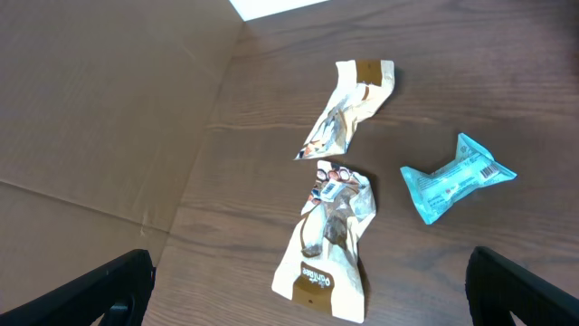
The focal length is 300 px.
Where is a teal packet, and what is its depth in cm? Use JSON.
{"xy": [473, 172], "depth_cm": 37.6}
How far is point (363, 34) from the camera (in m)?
0.61
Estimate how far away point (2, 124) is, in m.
0.39
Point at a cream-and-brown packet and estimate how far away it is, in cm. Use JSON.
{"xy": [317, 279], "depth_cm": 42.2}
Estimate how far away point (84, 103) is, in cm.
47.9
